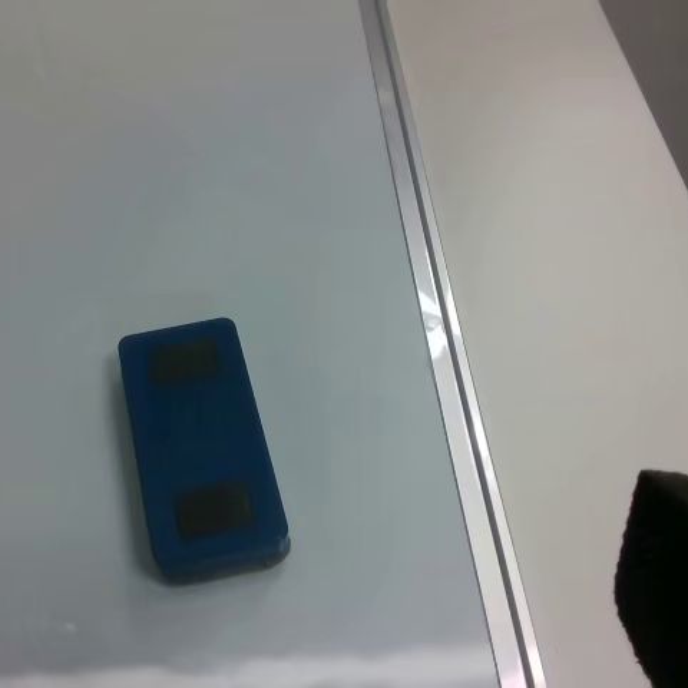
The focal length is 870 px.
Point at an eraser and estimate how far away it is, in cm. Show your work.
Position in the image: (199, 449)
Opposite edges: (178, 325), (226, 573)
Size in the image = √((226 - 178)² + (573 - 325)²) = 253 px
Actual size ≈ 11.4 cm
Depth = focal length · actual size / size in the image = 870 · 11.4 / 253 = 39.2 cm
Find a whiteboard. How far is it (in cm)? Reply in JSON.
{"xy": [40, 188], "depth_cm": 47.3}
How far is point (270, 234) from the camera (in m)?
0.46
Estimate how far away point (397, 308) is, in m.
0.44
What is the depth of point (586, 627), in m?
0.36
